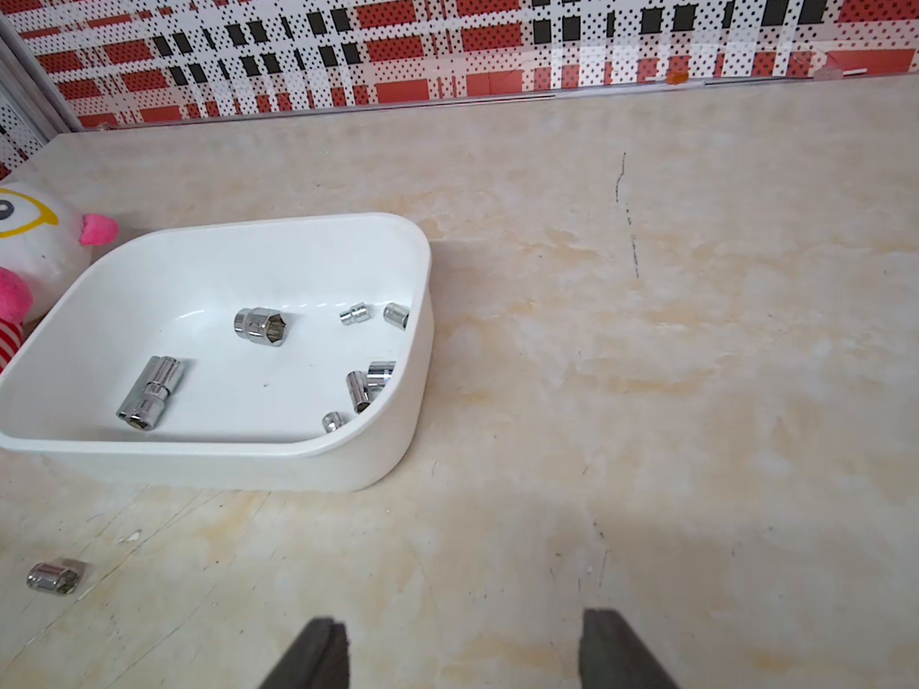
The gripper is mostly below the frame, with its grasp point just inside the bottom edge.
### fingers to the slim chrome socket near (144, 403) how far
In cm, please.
31.5 cm

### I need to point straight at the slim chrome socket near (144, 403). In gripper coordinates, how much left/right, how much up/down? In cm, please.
left by 21.0 cm and down by 7.8 cm

